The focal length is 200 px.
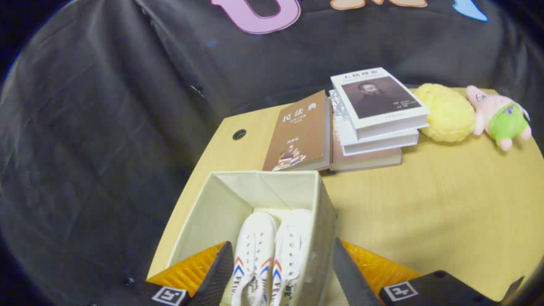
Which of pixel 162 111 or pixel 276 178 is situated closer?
pixel 276 178

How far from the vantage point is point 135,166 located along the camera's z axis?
696mm

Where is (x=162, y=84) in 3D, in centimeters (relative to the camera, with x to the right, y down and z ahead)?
(-52.7, -38.7, 81.1)

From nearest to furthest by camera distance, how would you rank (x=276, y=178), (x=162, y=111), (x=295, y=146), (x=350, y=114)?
1. (x=276, y=178)
2. (x=350, y=114)
3. (x=295, y=146)
4. (x=162, y=111)

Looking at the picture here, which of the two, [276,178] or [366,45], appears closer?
[276,178]

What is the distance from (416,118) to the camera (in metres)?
0.315

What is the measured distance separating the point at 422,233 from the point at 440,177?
0.142 m

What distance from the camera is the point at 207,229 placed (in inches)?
12.12

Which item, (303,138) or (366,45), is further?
(366,45)

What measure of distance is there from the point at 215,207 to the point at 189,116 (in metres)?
0.772

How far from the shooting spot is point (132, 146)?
0.693m

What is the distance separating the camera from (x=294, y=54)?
0.703 m

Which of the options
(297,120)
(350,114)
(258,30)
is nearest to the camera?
(350,114)

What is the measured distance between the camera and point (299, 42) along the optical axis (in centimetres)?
65.4

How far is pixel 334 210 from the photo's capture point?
0.323 m

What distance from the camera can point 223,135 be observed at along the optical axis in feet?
2.669

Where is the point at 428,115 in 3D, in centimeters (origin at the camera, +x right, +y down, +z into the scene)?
(33.5, -10.2, 32.9)

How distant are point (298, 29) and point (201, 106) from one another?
25.92 inches

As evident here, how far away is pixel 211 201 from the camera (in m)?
0.331

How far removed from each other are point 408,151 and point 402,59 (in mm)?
459

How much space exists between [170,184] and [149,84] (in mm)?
548

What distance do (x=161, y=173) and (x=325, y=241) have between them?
2.626ft

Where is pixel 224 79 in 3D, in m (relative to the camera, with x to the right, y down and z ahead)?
(-0.227, -0.405, 0.886)
